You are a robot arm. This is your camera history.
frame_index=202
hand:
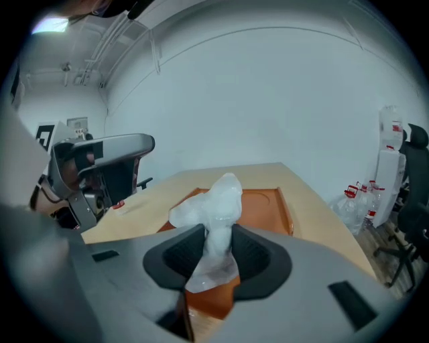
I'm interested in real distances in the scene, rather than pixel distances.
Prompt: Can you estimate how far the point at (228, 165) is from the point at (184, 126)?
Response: 62.0 cm.

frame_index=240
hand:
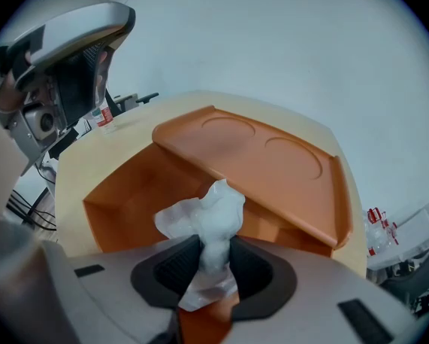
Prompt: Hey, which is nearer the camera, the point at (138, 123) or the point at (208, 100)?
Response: The point at (138, 123).

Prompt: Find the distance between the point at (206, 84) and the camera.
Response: 82.4 cm.

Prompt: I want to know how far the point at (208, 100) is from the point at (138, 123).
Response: 39.5 cm.

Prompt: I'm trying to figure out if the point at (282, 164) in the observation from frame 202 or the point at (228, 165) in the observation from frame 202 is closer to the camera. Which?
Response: The point at (282, 164) in the observation from frame 202.

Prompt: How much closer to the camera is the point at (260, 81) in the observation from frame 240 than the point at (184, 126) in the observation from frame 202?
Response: 38.2 cm.

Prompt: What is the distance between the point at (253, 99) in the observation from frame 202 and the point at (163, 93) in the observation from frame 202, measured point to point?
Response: 101.1 cm.

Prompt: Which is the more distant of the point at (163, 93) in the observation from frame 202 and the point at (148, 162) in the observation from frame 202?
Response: The point at (148, 162) in the observation from frame 202.

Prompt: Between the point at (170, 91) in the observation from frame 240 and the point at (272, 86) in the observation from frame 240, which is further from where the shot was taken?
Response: The point at (170, 91) in the observation from frame 240.

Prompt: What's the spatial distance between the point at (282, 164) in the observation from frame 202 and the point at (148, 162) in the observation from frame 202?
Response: 163.9 cm.

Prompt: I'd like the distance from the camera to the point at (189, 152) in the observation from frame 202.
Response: 106.4 cm.

